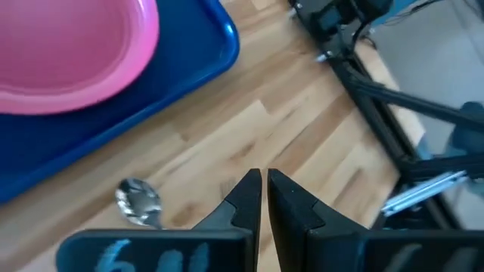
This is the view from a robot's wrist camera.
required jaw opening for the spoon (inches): 2.1
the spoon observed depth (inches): 11.3
